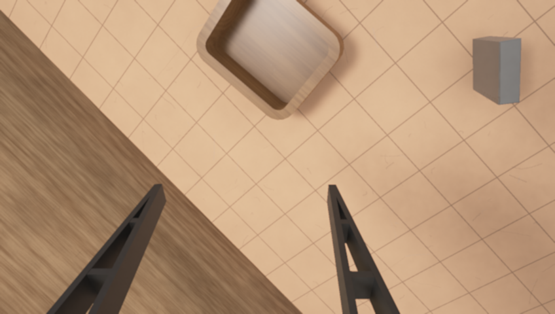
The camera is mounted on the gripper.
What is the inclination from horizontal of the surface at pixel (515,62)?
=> 0°
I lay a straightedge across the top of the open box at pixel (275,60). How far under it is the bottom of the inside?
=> 34 millimetres
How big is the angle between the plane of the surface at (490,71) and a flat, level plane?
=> 90°
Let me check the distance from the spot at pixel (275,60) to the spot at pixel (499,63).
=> 176 millimetres
